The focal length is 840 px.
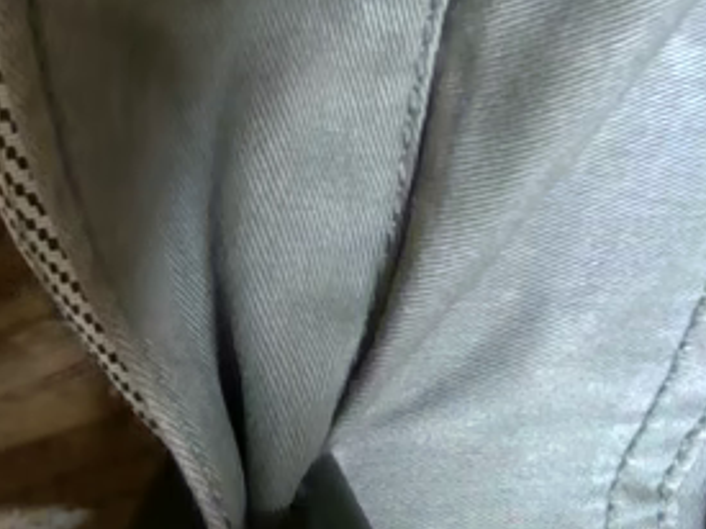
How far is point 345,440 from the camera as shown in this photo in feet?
0.339

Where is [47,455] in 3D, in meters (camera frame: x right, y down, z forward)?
(-0.036, 0.022, 0.096)

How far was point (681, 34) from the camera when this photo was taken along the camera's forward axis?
0.100m

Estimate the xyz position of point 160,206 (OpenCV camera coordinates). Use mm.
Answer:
(-20, -6, 85)

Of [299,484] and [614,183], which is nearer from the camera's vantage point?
[299,484]

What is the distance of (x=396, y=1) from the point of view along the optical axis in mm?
86

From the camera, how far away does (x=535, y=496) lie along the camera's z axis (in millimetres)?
116

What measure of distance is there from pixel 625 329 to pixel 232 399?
0.053 metres

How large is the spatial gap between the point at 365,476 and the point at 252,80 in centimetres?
5.2

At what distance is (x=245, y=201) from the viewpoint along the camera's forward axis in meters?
0.087

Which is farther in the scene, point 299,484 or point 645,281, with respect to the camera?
point 645,281

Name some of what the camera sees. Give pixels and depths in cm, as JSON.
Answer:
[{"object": "grey cloth", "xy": [278, 365], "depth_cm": 9.2}]

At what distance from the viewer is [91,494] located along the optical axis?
0.100 m

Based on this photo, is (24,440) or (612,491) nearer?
(24,440)

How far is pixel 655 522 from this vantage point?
125 mm

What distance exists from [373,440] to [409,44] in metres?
0.048

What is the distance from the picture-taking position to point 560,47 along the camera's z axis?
0.304ft
